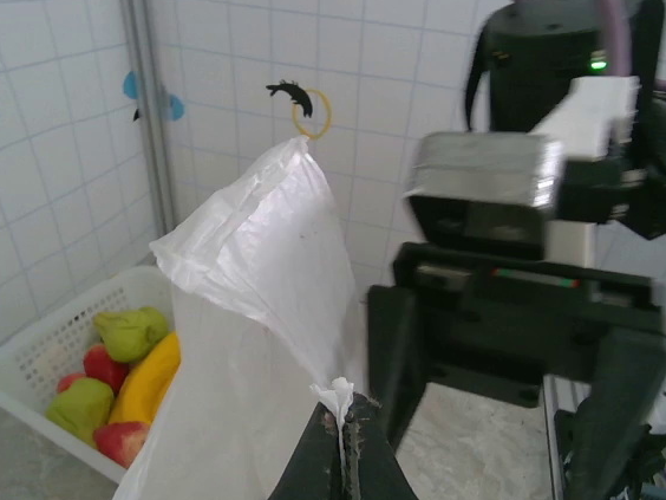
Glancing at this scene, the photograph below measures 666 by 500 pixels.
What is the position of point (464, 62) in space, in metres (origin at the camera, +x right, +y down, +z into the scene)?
(0.186, -0.265, 0.658)

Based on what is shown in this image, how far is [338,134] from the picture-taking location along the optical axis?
30.14 inches

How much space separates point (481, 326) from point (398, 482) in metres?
0.133

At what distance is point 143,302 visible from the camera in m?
0.691

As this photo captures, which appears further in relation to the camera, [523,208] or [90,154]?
[90,154]

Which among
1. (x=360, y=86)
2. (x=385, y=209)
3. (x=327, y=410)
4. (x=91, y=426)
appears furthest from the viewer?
(x=385, y=209)

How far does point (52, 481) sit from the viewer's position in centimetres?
51.7

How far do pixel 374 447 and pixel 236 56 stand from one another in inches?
30.43

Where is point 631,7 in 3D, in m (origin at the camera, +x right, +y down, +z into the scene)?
(0.119, -0.097, 0.185)

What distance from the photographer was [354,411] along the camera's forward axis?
0.083m

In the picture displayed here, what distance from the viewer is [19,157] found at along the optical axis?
23.89 inches

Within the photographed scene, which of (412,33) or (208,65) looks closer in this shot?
(412,33)

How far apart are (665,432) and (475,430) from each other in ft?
0.738

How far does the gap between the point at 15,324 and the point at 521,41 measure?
2.397 feet

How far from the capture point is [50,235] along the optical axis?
68.3 cm

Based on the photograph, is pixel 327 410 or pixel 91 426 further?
pixel 91 426

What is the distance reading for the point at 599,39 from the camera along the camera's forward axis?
0.570 feet

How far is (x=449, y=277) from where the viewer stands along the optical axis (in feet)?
0.613

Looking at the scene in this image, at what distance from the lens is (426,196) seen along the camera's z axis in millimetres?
138

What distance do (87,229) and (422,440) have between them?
0.609 meters

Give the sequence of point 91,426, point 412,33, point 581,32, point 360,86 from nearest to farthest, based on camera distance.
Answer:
point 581,32, point 91,426, point 412,33, point 360,86

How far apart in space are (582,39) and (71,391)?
1.937 ft

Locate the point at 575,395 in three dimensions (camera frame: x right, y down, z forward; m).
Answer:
(0.364, 0.218, 0.682)
